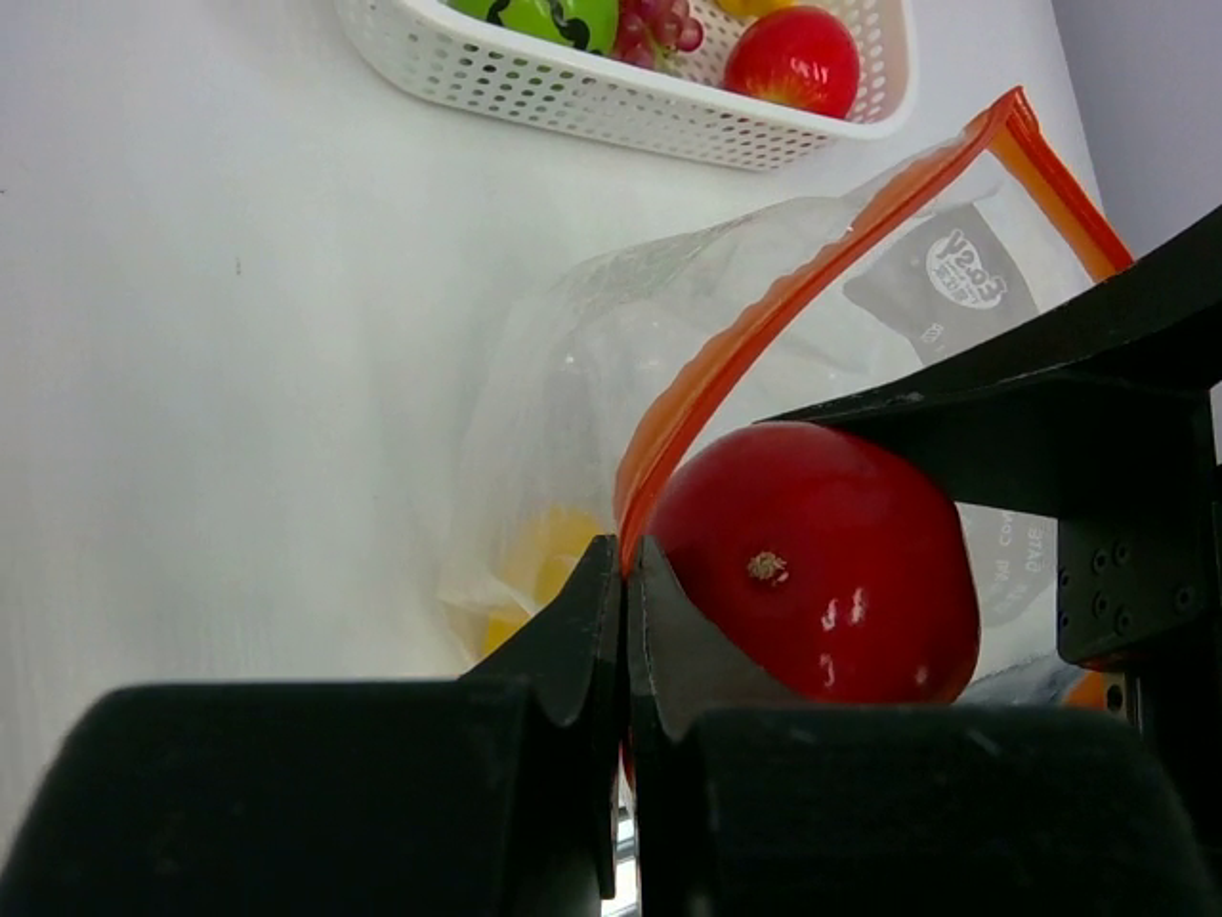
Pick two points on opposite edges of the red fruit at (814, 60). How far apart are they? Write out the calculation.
Physical span ≈ 7.3 cm
Opposite edges: (740, 42), (858, 71)
Apparent span = √((858 − 740)² + (71 − 42)²) = 122 px
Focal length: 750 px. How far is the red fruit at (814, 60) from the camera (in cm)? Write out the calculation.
Depth = focal length × physical span / apparent span = 750 × 7.3 / 122 = 44.9 cm
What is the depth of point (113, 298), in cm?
30.0
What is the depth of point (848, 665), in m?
0.129
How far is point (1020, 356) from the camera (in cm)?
14.4
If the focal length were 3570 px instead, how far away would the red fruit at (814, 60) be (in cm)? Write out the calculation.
Depth = focal length × physical span / apparent span = 3570 × 7.3 / 122 = 213.6 cm
